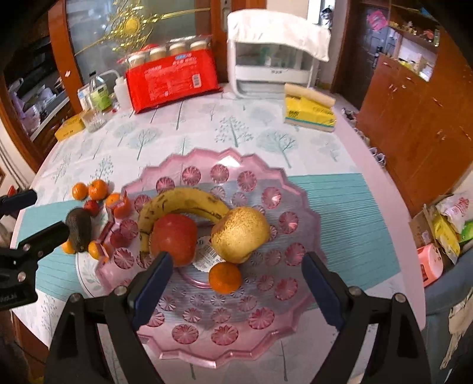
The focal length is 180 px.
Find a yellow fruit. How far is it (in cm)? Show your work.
Pixel: (244, 229)
Edge pixels: (218, 253), (261, 213)
Apparent size = √((261 - 218)² + (253 - 213)²) = 59 px
Real size ≈ 6.7 cm
Depth = focal length × real size / apparent size = 180 × 6.7 / 59 = 20.4 cm
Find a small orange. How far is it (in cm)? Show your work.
Pixel: (224, 275)
Edge pixels: (209, 285), (239, 270)
Apparent size = √((239 - 209)² + (285 - 270)²) = 34 px
Real size ≈ 3.9 cm
Depth = focal length × real size / apparent size = 180 × 3.9 / 34 = 20.6 cm
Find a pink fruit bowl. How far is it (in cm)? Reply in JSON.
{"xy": [197, 325], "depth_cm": 16.3}
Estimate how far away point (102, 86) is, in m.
0.434
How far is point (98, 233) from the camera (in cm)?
25.5
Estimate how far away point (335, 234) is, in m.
0.260
